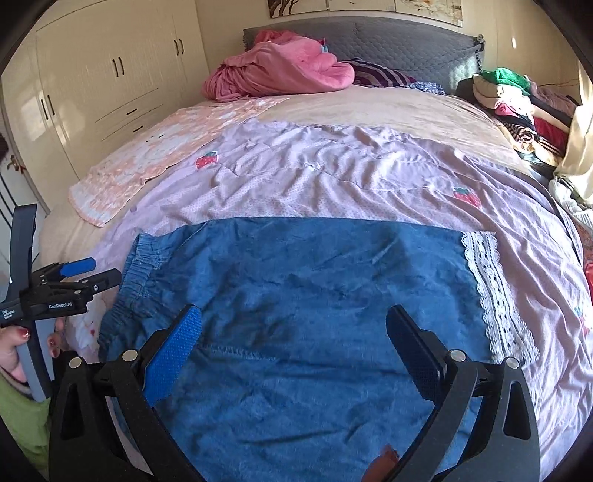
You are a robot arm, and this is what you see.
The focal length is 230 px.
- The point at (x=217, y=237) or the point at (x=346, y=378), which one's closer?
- The point at (x=346, y=378), I think.
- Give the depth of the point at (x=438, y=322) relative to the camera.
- I'd estimate 0.188 meters.
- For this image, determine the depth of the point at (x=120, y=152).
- Somewhere near 0.836 meters.
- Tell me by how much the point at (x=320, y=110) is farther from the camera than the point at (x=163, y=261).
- My estimate is 0.455 meters.
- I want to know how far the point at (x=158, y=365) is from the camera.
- It's about 0.065 meters away.
